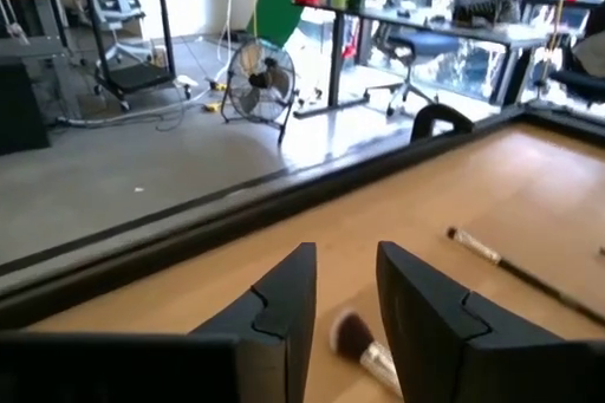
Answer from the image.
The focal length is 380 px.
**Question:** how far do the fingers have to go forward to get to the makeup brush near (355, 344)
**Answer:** 84 mm

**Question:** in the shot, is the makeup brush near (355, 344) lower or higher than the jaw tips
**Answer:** lower

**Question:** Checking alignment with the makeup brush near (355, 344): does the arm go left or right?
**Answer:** right

